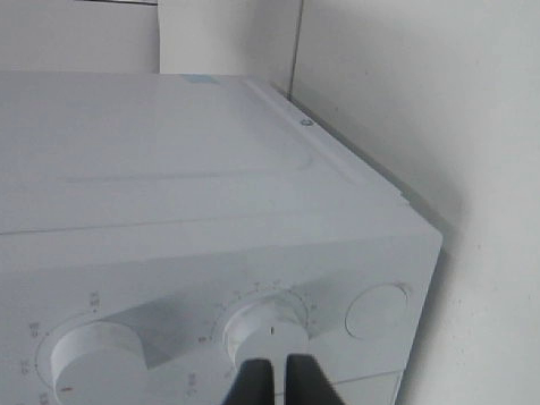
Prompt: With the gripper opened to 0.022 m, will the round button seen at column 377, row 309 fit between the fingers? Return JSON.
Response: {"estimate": false}

